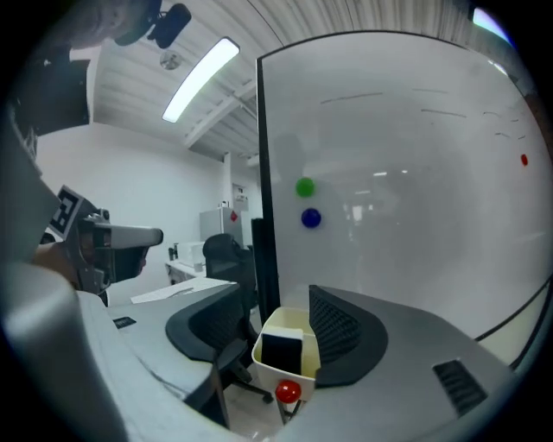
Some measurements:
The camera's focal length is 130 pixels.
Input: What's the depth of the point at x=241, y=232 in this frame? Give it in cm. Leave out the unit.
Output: 232.7
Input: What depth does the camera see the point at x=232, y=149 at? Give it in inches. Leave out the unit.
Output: 108.0
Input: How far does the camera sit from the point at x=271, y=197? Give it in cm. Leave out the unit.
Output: 22.9
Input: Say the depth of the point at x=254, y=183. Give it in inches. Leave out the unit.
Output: 136.2
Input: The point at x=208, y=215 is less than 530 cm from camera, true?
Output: Yes
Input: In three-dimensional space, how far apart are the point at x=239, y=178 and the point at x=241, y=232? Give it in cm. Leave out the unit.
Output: 144.3
